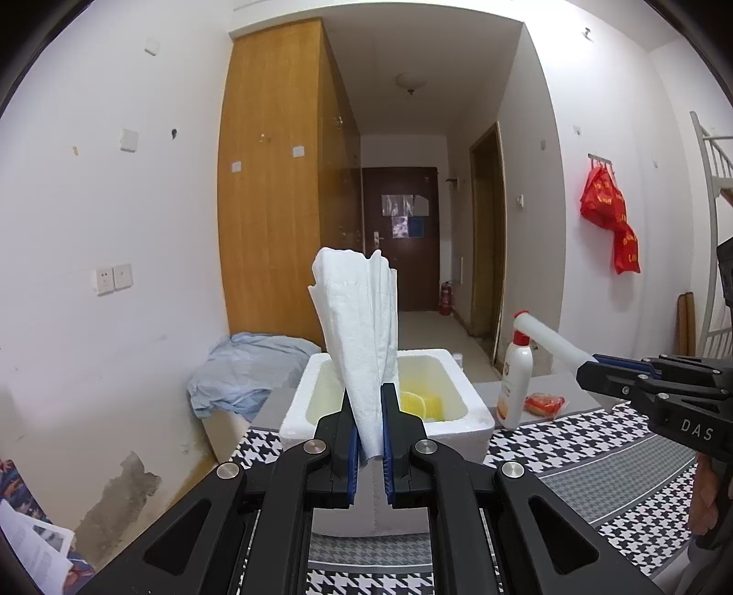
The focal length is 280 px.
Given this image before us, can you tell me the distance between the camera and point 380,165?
3.482 metres

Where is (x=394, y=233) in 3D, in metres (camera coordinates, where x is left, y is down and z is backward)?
(-0.349, -1.161, -3.722)

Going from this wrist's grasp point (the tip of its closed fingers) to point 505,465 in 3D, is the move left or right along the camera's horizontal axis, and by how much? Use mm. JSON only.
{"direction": "right", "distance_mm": 40}

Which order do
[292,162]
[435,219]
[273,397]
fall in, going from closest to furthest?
1. [273,397]
2. [292,162]
3. [435,219]

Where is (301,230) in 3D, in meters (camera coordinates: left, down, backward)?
(0.335, -0.438, -1.340)

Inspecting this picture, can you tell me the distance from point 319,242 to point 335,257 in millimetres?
1271

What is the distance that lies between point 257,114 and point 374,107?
1.923 meters

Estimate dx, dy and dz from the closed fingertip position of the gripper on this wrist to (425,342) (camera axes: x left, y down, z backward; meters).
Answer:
(-0.579, 0.214, -2.704)

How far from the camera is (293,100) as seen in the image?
113.2 centimetres

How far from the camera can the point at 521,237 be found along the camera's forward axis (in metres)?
1.672

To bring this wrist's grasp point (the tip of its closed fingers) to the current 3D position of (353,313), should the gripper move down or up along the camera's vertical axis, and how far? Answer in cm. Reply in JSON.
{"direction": "up", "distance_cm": 3.7}

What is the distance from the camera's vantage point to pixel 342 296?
133 mm

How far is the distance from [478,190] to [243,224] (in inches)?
87.86

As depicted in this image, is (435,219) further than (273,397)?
Yes

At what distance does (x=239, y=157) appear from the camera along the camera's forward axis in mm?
1233

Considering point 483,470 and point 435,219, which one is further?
point 435,219

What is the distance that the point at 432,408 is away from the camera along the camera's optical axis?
1.063 ft

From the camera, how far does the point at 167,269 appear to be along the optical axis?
96.8 centimetres

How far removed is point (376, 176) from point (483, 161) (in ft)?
5.290

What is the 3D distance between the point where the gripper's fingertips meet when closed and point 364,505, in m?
0.161

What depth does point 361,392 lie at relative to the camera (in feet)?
0.323

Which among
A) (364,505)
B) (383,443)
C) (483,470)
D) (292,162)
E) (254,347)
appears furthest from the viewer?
(254,347)

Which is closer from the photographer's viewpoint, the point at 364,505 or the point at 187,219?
the point at 364,505

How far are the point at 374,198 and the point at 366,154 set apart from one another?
669 millimetres

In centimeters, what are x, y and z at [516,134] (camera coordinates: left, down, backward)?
(-101.9, -127.0, -144.7)

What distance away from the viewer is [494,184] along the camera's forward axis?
228.0 centimetres

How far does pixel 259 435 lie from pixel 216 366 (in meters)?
0.947
